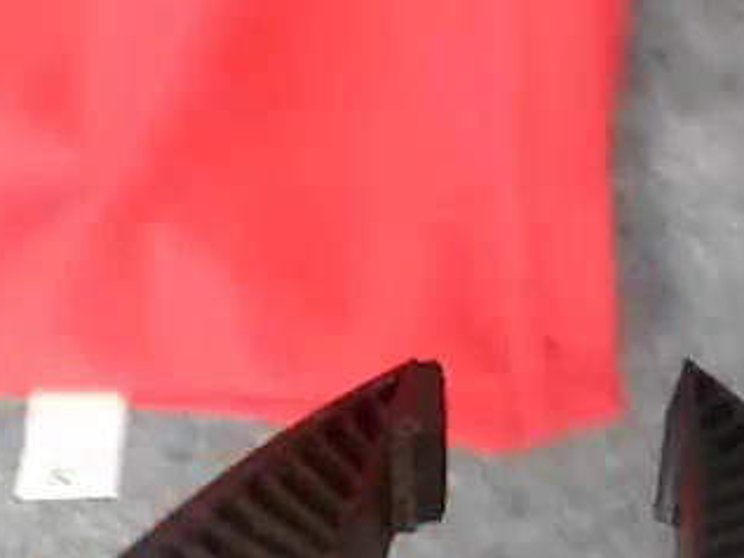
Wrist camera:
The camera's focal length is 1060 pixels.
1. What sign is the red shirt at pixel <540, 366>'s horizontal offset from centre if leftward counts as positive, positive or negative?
Negative.
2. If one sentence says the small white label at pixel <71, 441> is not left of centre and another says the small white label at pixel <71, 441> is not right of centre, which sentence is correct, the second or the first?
The second.
